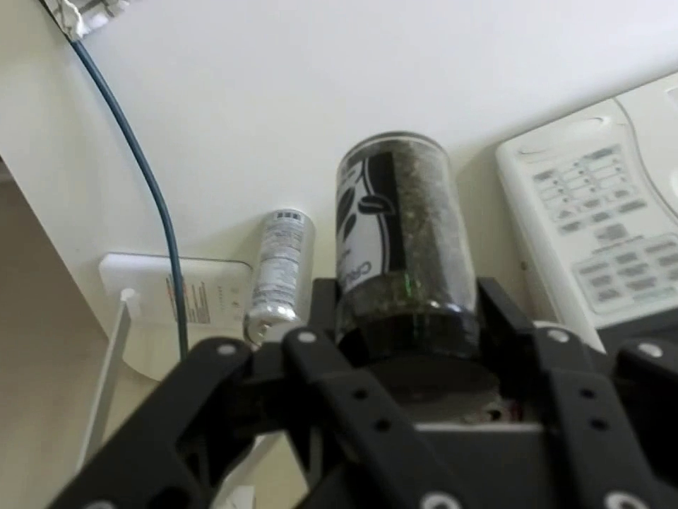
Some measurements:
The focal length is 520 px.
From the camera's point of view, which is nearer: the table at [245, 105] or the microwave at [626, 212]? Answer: The microwave
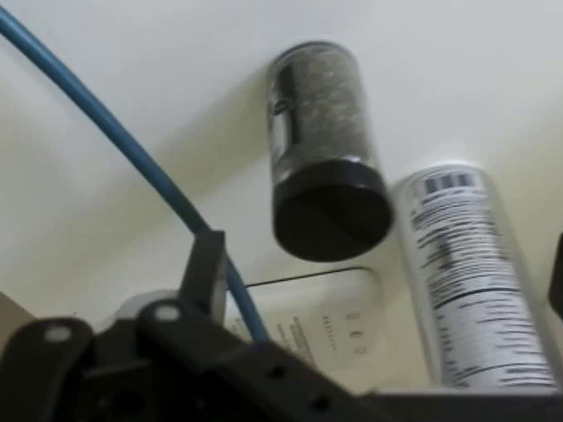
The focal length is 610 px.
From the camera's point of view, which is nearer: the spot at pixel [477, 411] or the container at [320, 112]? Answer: The spot at pixel [477, 411]
